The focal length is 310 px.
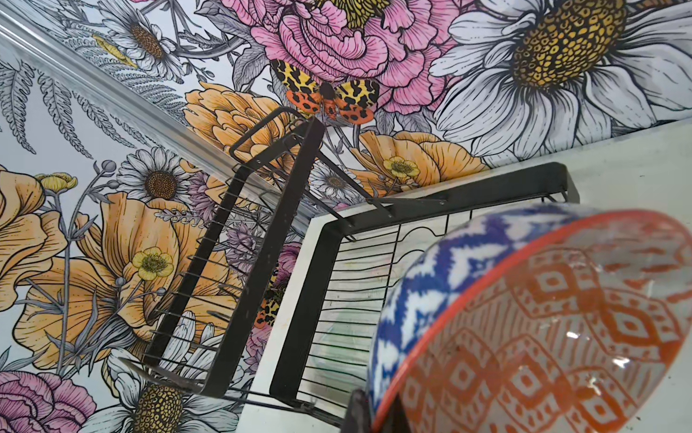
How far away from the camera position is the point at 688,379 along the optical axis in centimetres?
21.7

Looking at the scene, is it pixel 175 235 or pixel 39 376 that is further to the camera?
pixel 175 235

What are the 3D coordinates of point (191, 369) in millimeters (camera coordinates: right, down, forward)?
(-297, 280, 641)

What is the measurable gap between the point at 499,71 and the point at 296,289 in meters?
0.535

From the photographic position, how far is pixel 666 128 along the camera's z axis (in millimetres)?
307

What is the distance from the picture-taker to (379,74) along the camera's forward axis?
40.7cm

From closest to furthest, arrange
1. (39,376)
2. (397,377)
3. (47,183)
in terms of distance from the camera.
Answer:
(397,377) < (39,376) < (47,183)

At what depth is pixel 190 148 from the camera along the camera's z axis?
678 millimetres

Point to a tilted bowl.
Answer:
(541,342)

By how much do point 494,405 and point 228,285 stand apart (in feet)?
2.192

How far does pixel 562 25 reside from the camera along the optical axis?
11.29 inches

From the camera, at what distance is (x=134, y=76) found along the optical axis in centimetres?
58.1

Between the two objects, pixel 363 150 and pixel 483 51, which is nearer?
pixel 483 51

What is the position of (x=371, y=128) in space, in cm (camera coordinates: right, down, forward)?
(4.4, -12.9, 49.8)

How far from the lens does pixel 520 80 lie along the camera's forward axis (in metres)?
0.346

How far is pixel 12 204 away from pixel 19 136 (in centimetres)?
10.0

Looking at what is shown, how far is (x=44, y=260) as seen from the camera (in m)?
0.538

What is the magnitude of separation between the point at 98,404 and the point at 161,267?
0.220m
